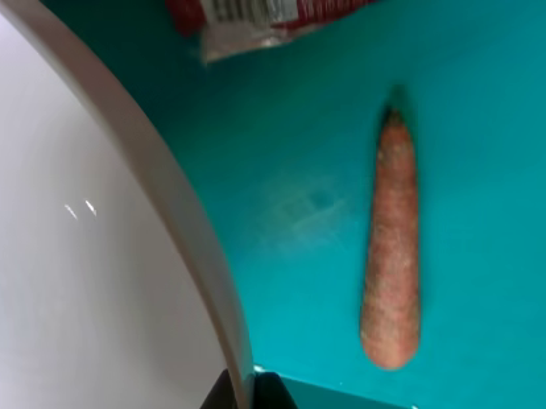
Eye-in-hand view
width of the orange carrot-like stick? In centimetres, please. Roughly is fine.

2 cm wide.

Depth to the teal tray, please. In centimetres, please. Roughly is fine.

The depth is 23 cm.

